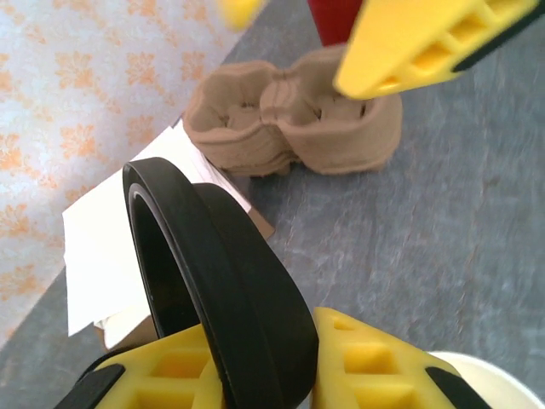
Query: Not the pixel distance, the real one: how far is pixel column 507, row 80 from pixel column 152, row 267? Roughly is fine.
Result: 0.41 m.
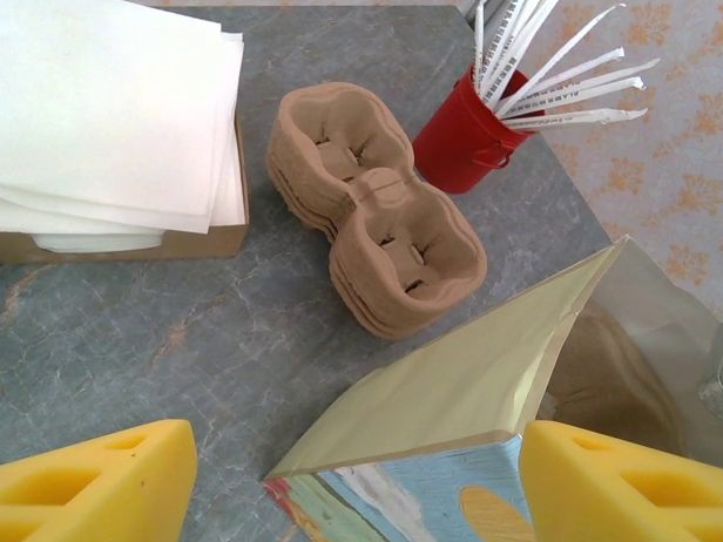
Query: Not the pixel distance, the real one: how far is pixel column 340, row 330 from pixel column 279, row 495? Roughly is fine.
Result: 0.15 m.
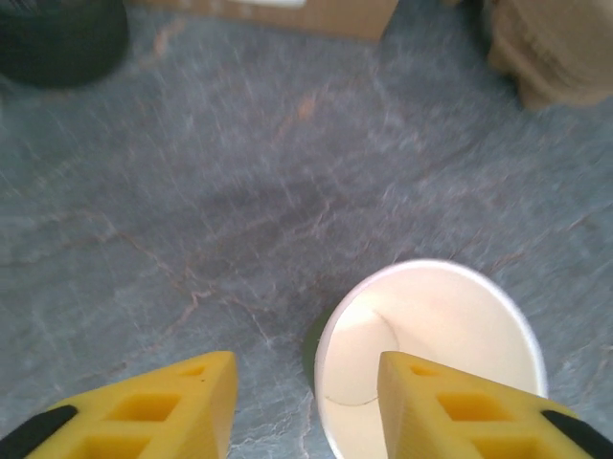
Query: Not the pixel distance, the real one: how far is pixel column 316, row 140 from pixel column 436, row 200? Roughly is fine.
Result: 0.10 m.
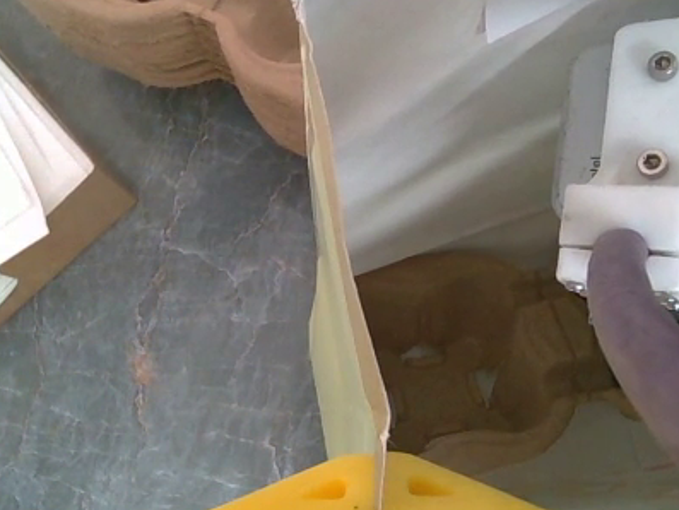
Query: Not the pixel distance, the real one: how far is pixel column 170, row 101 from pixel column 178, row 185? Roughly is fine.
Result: 0.05 m.
